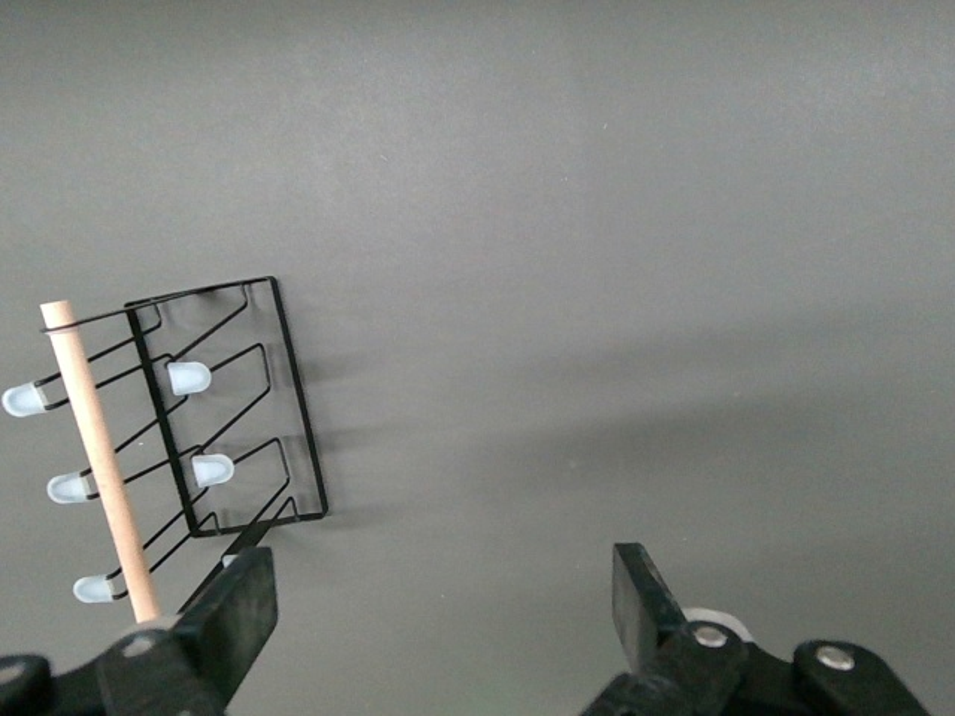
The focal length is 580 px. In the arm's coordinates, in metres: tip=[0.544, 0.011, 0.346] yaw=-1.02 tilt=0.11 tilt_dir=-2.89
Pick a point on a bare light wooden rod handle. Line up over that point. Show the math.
Bare light wooden rod handle: pixel (57, 313)
Spot straight below the gripper: (482, 360)
Gap right in the image ≈ -0.238 m
Gap up in the image ≈ 0.064 m
Image right, in the arm's axes = (cos(yaw), sin(yaw)) = (cos(-1.02), sin(-1.02)) = (0.523, -0.852)
Image up, in the arm's axes = (-sin(yaw), cos(yaw)) = (0.852, 0.523)
Move = gap right * image right + gap up * image up = -0.238 * (0.523, -0.852) + 0.064 * (0.852, 0.523) = (-0.070, 0.236) m
Target = tip + move = (0.544, 0.011) + (-0.070, 0.236) = (0.474, 0.247) m
Distance to move = sqrt((-0.070)^2 + 0.236^2) = 0.246 m
Lined up to begin with (within 0.02 m)? 0.246 >= 0.02, so no
